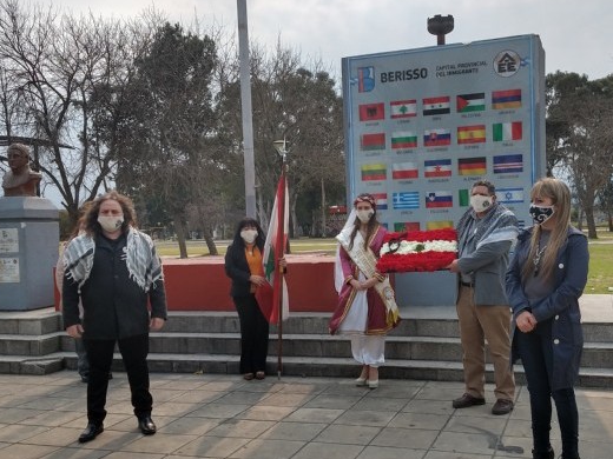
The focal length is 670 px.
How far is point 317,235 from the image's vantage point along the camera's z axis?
5620 centimetres

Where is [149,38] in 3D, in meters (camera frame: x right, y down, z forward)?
(-5.59, -6.84, 24.27)

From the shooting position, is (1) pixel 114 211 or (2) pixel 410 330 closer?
(1) pixel 114 211

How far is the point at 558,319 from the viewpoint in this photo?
12.3ft

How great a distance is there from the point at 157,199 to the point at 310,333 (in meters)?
23.6

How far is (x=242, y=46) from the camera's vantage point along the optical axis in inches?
529

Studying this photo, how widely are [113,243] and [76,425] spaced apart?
1.65 m

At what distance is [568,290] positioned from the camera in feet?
12.1

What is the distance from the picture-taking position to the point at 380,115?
869cm

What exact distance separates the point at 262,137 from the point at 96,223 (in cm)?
2610

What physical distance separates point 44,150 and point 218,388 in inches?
695

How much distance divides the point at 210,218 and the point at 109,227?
24.1m

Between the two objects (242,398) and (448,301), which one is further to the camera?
(448,301)

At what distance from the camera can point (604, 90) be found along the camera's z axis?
41.9 meters

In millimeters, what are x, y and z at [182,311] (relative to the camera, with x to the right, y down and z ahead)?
(-1573, 1041, 8660)

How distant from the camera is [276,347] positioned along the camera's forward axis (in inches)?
299

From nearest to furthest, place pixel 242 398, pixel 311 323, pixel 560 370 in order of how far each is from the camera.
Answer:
1. pixel 560 370
2. pixel 242 398
3. pixel 311 323

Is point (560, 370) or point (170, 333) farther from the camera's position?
point (170, 333)

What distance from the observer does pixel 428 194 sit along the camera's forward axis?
8.49 meters

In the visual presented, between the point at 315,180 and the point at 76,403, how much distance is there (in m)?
33.2

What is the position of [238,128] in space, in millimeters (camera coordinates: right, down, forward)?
(-3067, -4609, 30774)

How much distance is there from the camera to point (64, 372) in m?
8.04

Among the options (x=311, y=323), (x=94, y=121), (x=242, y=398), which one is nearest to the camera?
(x=242, y=398)
